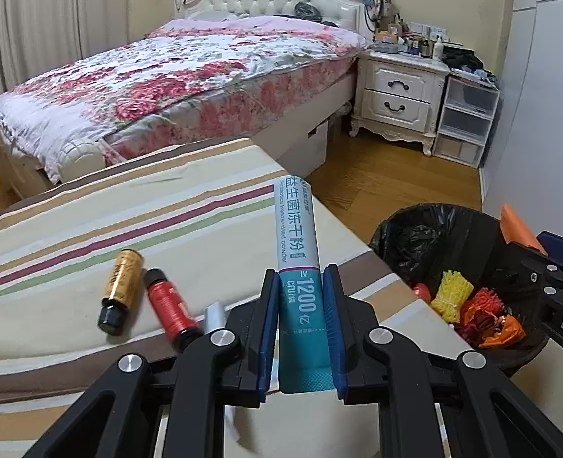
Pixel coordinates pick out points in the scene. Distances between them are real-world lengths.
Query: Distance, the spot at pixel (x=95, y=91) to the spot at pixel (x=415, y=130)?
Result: Around 163.1 centimetres
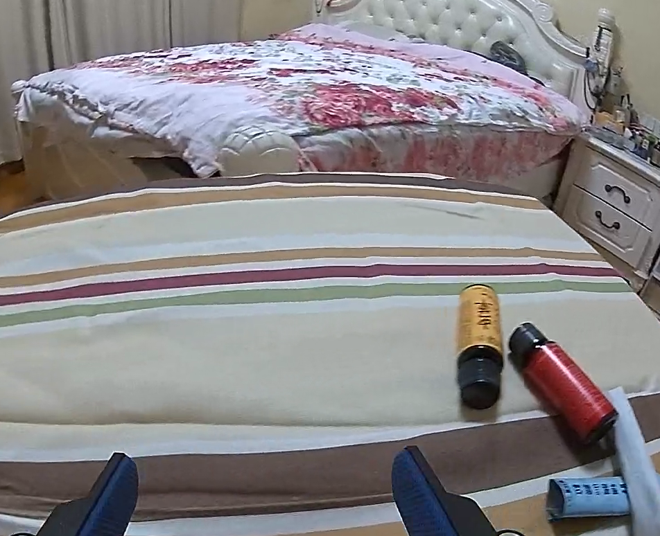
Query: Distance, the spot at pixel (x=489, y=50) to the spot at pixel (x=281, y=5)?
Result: Around 166.7 centimetres
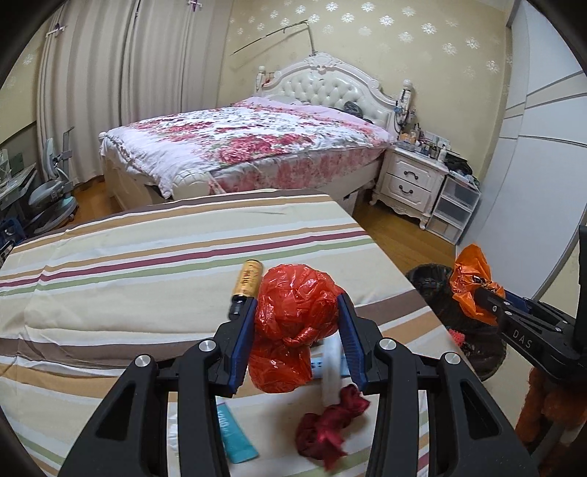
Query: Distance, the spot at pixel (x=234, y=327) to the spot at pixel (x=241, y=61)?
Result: Around 350.0 centimetres
